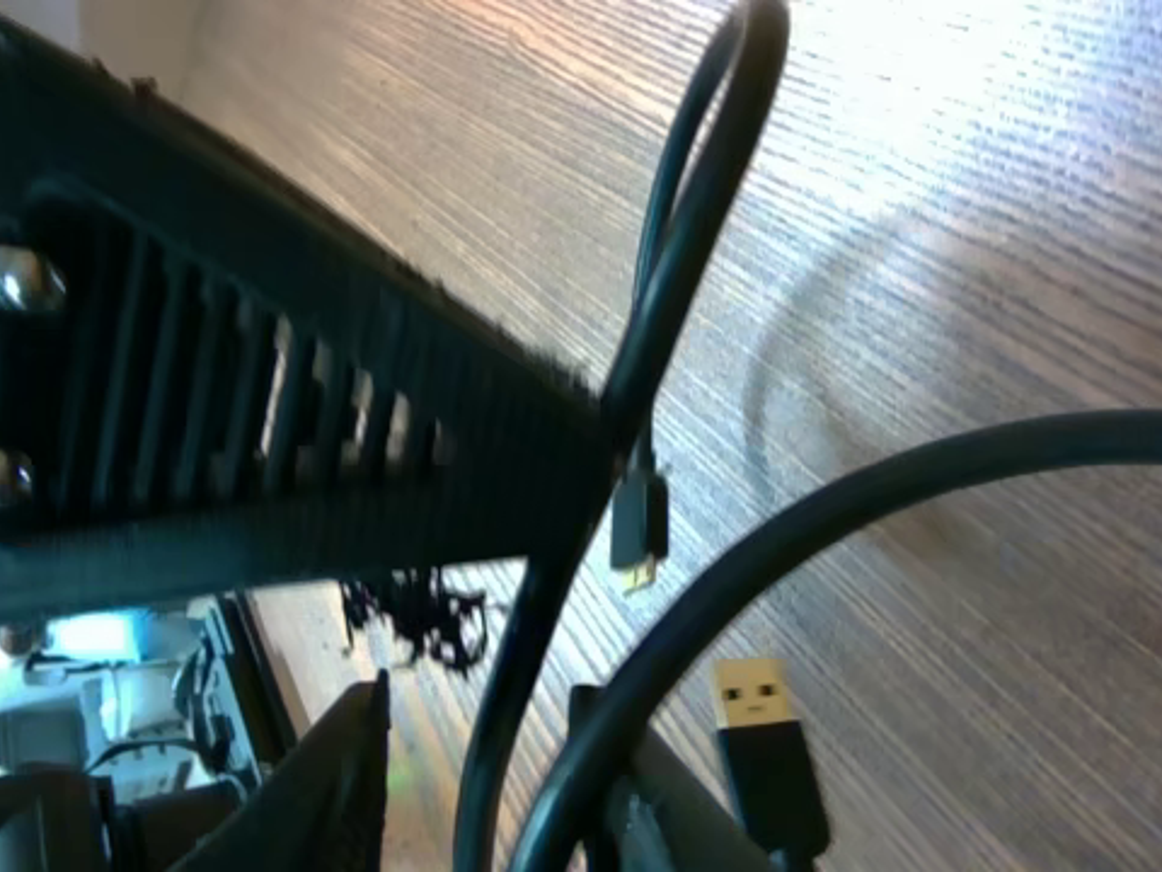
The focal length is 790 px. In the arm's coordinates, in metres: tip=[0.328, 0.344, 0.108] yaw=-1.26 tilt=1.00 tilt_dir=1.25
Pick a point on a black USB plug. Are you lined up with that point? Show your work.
Black USB plug: at (773, 783)
Going straight down, the gripper lands at: (922, 630)
Offset right in the image: about 0.001 m
Offset up in the image: about -0.019 m
Image right, in the arm's axes = (cos(yaw), sin(yaw)) = (cos(-1.26), sin(-1.26)) = (0.306, -0.952)
Image up, in the arm's axes = (-sin(yaw), cos(yaw)) = (0.952, 0.306)
Move = offset right * image right + offset up * image up = 0.001 * (0.306, -0.952) + (-0.019) * (0.952, 0.306) = (-0.018, -0.007) m
Target = tip + move = (0.328, 0.344) + (-0.018, -0.007) = (0.310, 0.337) m
Distance to move = sqrt((-0.018)^2 + (-0.007)^2) = 0.019 m
Lined up (within 0.02 m)? 0.019 < 0.02, so yes
